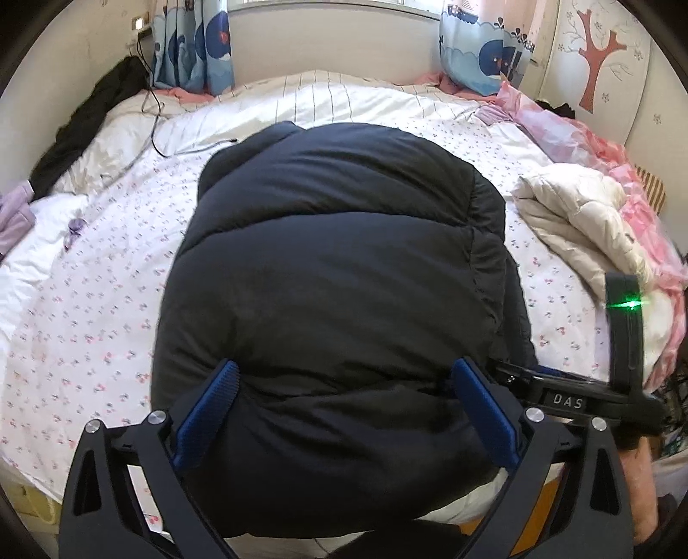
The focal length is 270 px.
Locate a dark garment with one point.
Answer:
[86,129]

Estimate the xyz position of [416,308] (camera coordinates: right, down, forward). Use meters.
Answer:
(0.031, 0.010, 0.114)

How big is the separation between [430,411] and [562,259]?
0.352m

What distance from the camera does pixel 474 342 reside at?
0.118 metres

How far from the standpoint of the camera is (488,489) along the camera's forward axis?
157 millimetres

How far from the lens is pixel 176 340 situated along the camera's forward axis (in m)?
0.110

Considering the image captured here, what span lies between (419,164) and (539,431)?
144 millimetres

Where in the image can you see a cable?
(155, 126)

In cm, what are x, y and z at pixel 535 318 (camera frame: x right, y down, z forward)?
(22.6, 3.8, 25.3)

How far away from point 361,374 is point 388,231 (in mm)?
67

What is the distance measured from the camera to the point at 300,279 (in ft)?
0.371

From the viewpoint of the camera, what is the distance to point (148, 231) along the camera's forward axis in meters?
0.333

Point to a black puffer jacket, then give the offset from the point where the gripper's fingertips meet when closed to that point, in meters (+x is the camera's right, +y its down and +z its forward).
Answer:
(336,266), offset (-0.004, -0.044, -0.016)

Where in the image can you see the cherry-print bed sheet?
(86, 301)

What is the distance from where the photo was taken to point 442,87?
828 millimetres

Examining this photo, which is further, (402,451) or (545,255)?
(545,255)

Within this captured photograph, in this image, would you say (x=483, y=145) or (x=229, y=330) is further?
(x=483, y=145)

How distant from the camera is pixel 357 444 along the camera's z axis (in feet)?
0.306

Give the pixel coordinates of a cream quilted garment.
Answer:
[576,214]

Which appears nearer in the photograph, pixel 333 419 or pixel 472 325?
pixel 333 419

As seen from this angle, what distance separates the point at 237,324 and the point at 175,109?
0.930m

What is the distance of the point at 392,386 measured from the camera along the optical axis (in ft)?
0.348
